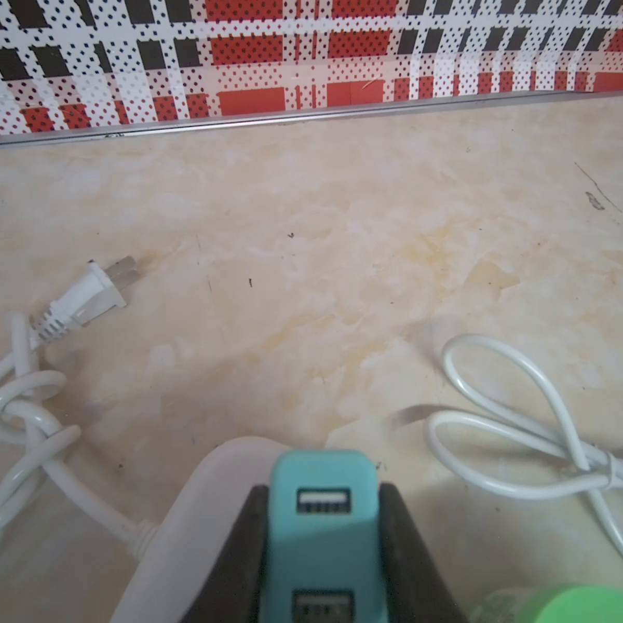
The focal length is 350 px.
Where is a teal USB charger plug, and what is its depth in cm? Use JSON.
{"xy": [324, 578], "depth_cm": 7.4}
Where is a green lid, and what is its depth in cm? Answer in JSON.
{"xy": [563, 604], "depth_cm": 10.7}
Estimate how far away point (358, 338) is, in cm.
20.8
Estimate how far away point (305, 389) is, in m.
0.188
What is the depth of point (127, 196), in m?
0.257
